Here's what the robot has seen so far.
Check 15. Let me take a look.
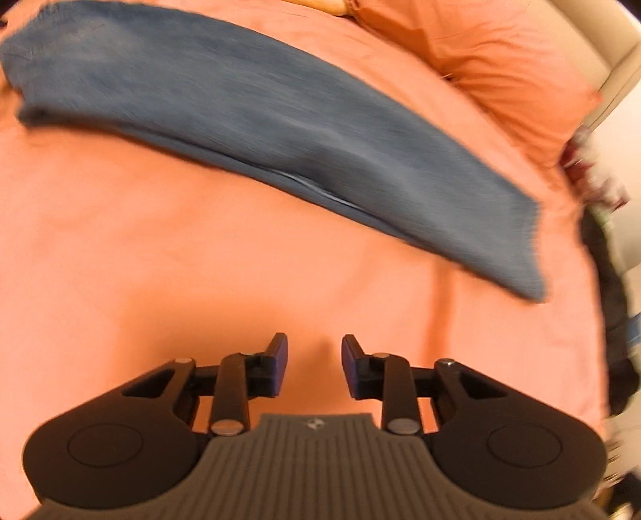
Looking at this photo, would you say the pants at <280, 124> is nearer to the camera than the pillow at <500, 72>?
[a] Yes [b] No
a

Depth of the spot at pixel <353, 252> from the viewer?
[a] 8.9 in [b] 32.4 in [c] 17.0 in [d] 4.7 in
a

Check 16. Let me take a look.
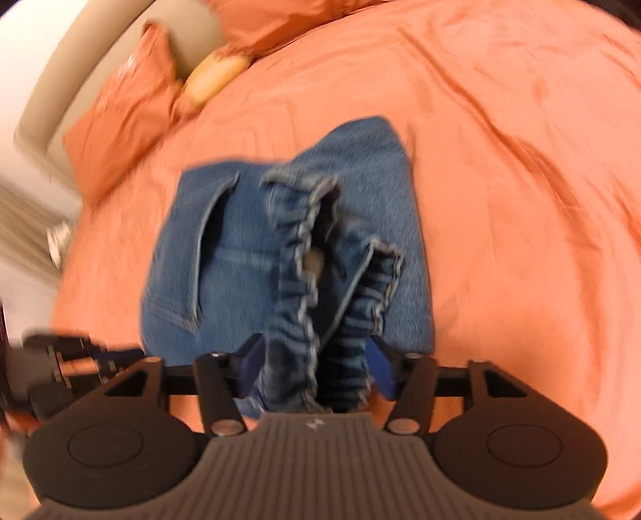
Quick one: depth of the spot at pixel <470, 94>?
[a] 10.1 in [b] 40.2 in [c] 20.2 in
a

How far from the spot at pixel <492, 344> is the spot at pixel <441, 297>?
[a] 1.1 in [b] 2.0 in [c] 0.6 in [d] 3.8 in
b

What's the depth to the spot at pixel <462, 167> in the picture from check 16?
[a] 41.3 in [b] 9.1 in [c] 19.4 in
b

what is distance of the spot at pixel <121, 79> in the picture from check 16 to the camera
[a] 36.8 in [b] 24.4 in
b

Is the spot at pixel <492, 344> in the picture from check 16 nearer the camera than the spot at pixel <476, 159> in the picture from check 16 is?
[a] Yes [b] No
a

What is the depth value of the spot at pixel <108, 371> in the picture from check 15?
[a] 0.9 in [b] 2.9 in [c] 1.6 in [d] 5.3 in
d

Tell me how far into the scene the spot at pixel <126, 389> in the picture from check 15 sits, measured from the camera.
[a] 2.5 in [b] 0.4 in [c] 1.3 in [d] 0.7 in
a

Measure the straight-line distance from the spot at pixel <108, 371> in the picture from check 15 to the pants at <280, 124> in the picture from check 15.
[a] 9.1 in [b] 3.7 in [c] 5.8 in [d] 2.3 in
a

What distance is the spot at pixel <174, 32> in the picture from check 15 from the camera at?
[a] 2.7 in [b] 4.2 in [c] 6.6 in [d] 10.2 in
d

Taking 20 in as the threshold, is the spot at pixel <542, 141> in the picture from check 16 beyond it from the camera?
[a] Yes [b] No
b

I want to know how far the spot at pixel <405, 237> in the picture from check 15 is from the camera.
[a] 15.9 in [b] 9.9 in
b

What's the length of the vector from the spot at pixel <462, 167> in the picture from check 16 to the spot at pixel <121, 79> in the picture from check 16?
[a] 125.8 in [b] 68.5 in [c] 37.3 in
c

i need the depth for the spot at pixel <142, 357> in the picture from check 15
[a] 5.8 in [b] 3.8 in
a

